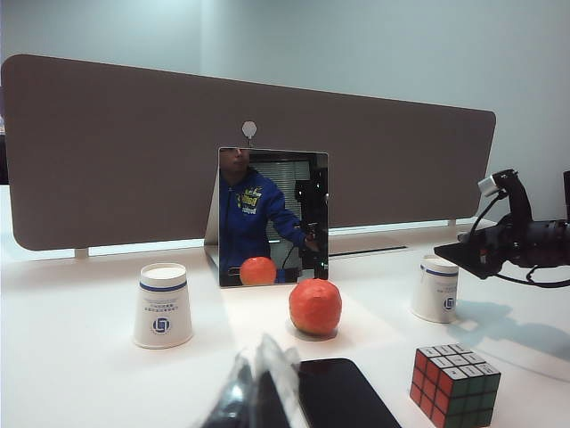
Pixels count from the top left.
Figure out the depth difference between pixel (x=413, y=23) and the closer pixel (x=459, y=326)
(Unit: centimeters) Digits only.
142

camera to pixel (x=380, y=199) distance pls
(Unit: centimeters) Digits only.
107

Distance of pixel (x=459, y=326) relative to pixel (x=413, y=23) in centimeters? Digits only.
184

Of pixel (x=279, y=20) and pixel (x=557, y=78), which one is farther from the camera?
pixel (x=279, y=20)

Which one is closer up, pixel (x=156, y=345) or pixel (x=126, y=22)?
pixel (x=156, y=345)

